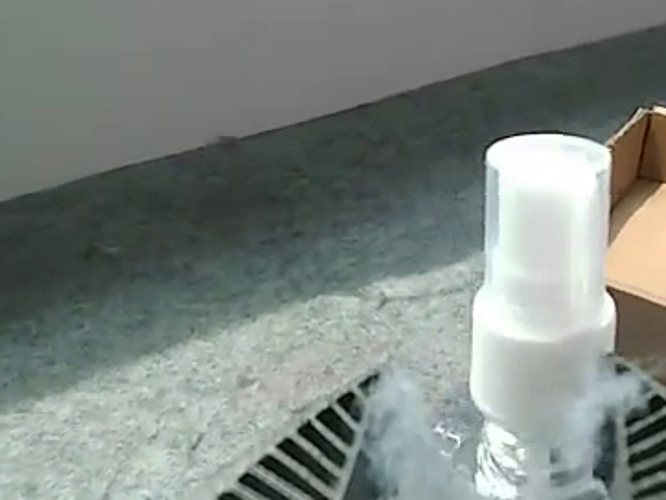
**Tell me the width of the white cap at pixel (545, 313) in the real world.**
The white cap at pixel (545, 313): about 0.7 in.

